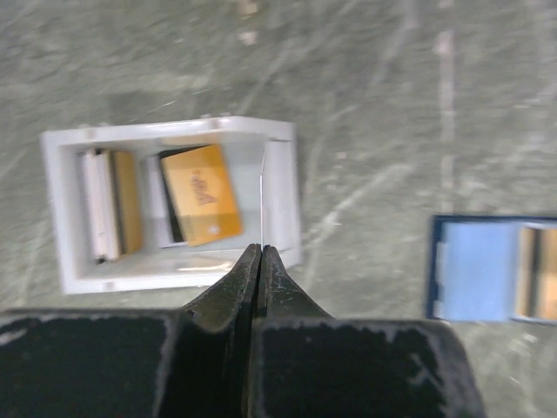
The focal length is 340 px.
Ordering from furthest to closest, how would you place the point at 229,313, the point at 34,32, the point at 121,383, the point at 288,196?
the point at 34,32 > the point at 288,196 > the point at 229,313 > the point at 121,383

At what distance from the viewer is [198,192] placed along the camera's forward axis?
31.9 centimetres

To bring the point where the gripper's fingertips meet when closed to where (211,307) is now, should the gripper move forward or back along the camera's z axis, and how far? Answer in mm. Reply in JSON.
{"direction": "back", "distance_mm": 69}

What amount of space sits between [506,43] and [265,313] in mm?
360

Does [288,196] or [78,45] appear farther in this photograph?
[78,45]

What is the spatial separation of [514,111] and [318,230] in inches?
8.43

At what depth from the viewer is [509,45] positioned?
30.9 centimetres

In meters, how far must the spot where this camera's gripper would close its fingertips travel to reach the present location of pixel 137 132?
0.15

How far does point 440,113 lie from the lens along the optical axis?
0.32 m

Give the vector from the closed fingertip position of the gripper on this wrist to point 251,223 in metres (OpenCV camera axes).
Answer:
(-0.026, -0.007, 0.177)

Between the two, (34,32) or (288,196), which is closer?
(288,196)

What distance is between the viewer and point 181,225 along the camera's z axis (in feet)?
1.06

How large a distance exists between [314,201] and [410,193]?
0.09 meters

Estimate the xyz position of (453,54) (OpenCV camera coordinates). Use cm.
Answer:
(16.2, -14.4, 31.0)

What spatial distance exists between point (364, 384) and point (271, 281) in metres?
0.07

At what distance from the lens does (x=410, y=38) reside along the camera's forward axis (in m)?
0.31

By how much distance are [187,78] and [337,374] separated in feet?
1.06

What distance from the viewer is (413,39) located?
1.012 feet

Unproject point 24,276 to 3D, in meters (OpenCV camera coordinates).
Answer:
(-0.249, 0.064, 0.332)

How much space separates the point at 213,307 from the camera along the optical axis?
80 millimetres

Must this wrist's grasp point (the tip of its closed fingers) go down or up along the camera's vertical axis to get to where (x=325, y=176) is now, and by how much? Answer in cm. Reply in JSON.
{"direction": "up", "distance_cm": 5.2}

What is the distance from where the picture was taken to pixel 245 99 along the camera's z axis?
314 mm

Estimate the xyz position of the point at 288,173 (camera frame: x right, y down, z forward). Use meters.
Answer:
(0.009, -0.031, 0.284)

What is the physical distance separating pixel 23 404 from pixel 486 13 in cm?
40.0

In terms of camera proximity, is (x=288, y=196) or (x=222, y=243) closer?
(x=288, y=196)

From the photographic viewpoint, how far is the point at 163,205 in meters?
0.32

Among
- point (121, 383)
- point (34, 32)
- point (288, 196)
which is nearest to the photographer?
point (121, 383)
